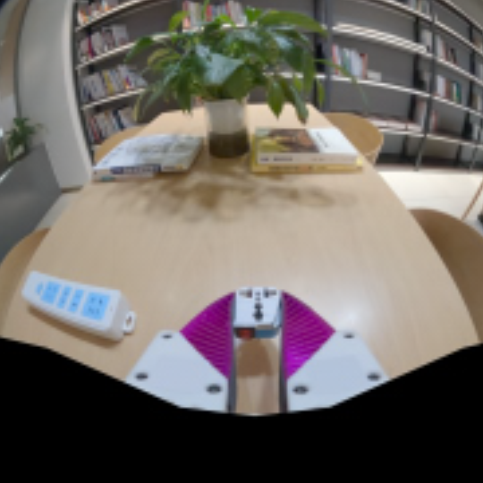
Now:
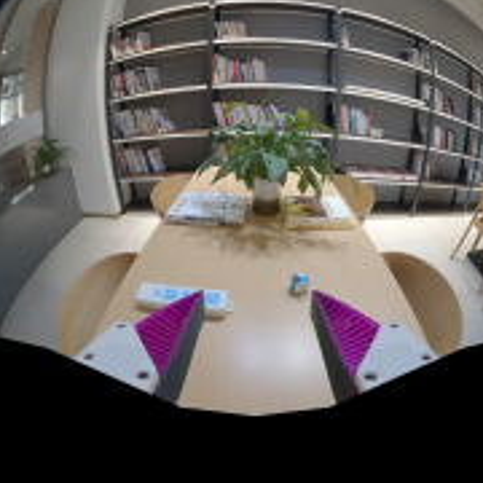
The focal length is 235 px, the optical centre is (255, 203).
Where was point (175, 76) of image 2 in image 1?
[144, 30]
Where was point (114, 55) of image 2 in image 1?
[79, 21]
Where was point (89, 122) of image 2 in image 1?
[58, 92]
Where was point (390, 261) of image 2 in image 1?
[422, 221]
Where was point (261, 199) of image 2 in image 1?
[218, 134]
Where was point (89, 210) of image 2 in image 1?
[66, 185]
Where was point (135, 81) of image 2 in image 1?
[102, 42]
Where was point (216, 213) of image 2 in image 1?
[150, 159]
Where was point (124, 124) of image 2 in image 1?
[92, 87]
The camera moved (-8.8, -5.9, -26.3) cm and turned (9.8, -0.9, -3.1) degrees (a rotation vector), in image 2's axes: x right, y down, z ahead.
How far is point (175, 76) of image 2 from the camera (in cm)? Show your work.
Match in image 1: (144, 30)
Lens distortion: too large to triangulate
Estimated depth ~ 196.5 cm
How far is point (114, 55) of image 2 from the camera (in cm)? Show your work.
Match in image 1: (79, 21)
Lens distortion: too large to triangulate
Estimated depth ~ 161.4 cm
